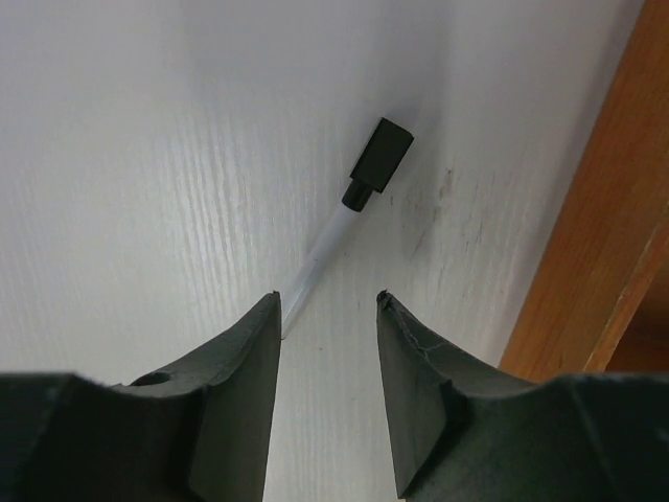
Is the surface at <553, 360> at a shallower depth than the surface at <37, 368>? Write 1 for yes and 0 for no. 1
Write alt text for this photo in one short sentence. An open black gripper points toward a black-and-white marker on a pale surface beside a brown wooden edge.
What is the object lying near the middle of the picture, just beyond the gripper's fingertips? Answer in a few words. A white marker with a black cap
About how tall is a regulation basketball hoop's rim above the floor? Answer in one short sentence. A regulation basketball rim is 10 feet, or about 3.05 metres, above the floor.
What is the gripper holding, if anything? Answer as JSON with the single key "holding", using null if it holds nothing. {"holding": null}
